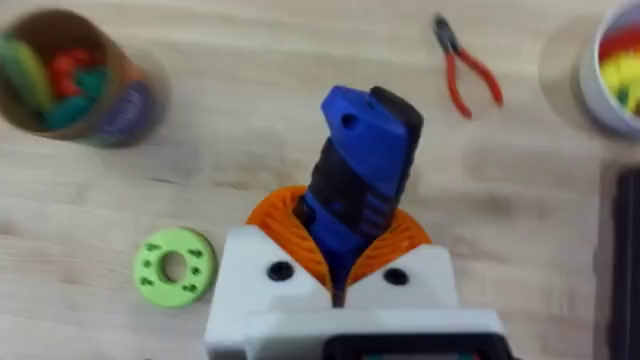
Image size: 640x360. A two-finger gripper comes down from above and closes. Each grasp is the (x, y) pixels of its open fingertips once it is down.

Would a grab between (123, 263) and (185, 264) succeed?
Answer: Yes

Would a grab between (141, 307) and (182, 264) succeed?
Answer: Yes

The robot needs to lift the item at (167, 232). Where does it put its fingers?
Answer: [[170, 220], [177, 263]]

